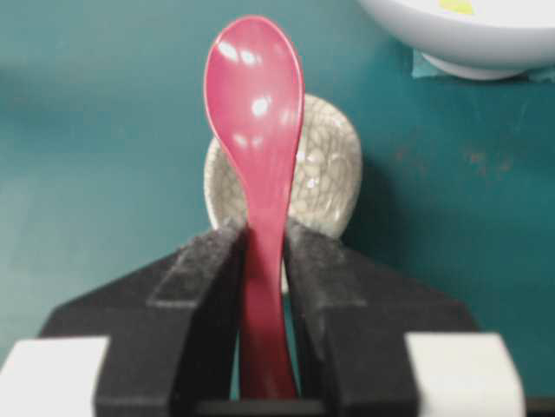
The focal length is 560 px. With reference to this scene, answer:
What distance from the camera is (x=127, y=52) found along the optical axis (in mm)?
305

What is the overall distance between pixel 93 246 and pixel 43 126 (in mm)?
80

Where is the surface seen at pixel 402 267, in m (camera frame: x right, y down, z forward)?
(0.051, 0.020, 0.222)

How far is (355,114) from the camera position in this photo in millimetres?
265

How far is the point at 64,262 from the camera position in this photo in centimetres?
24.0

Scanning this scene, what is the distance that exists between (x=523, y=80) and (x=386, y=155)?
7.7cm

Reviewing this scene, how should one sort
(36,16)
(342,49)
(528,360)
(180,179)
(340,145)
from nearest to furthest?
(528,360), (340,145), (180,179), (342,49), (36,16)

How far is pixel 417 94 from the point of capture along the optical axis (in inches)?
10.50

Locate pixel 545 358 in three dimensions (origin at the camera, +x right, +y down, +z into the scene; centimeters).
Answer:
(9.6, 5.0, 19.8)

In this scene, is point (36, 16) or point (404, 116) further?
point (36, 16)

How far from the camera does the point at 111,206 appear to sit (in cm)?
25.3

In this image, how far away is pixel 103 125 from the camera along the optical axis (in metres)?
0.279

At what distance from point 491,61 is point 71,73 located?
21.0 centimetres

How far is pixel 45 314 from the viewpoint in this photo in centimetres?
22.9

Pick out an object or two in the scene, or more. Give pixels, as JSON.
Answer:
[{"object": "spoon", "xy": [256, 114]}, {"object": "block", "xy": [457, 6]}]

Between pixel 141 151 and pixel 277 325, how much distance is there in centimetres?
14.5

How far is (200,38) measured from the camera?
305mm

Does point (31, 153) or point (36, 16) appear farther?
point (36, 16)
